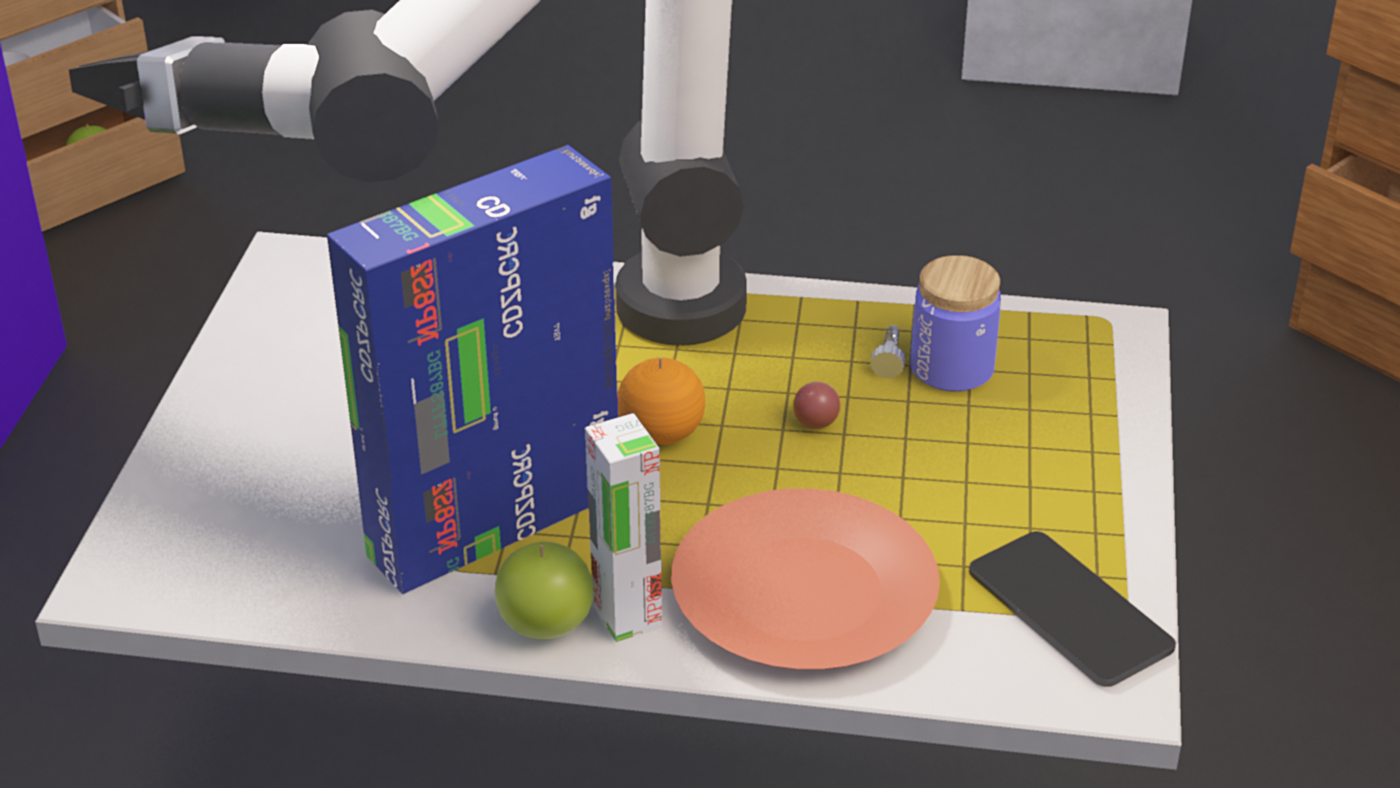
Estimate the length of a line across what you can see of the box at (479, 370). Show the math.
True span: about 21.2 cm
Endpoints: (345, 387), (615, 353)
Apparent span = sqrt((615 - 345)^2 + (387 - 353)^2) = 272 px
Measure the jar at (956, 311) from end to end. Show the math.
True span: about 11.5 cm
Endpoints: (951, 391), (961, 256)
Apparent span = sqrt((961 - 951)^2 + (391 - 256)^2) = 135 px
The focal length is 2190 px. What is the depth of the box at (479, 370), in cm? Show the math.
Distance from the camera = focal length * true span / apparent span = 2190 * 21.2 / 272 = 170.7 cm
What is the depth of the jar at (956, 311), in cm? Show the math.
Distance from the camera = focal length * true span / apparent span = 2190 * 11.5 / 135 = 186.6 cm
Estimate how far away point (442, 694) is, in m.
2.573
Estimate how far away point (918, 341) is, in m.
1.864
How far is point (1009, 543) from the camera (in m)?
1.709
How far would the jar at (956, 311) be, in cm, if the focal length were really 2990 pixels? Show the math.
Distance from the camera = focal length * true span / apparent span = 2990 * 11.5 / 135 = 254.7 cm
